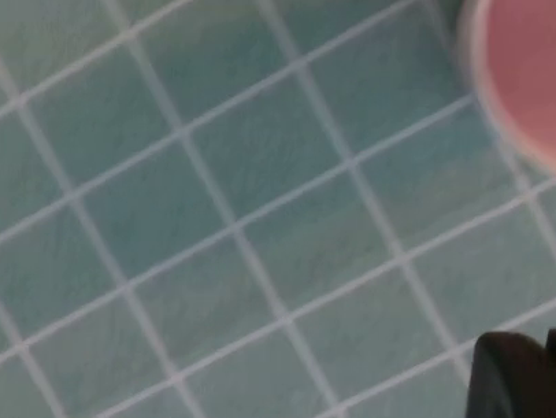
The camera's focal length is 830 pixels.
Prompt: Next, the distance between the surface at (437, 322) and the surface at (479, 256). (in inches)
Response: 1 in

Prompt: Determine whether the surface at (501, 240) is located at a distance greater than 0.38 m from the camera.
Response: no

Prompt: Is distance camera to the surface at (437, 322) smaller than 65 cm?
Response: yes

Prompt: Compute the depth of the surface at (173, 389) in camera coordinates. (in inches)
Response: 12 in

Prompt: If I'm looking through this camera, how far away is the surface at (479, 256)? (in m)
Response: 0.30 m

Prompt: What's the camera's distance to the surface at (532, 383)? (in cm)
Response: 10 cm

